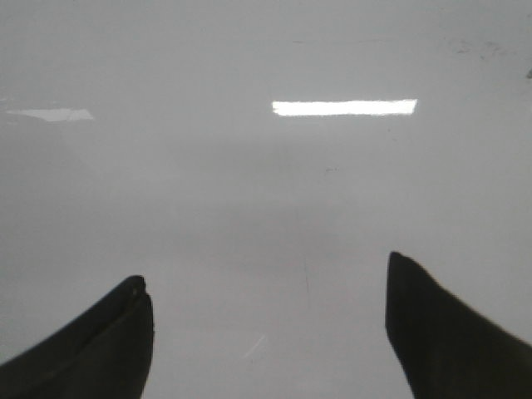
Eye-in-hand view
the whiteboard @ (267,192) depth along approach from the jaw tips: 0.217 meters
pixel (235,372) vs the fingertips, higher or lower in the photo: lower
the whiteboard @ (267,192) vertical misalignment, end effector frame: down 0.049 meters
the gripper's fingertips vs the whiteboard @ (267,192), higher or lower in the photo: lower
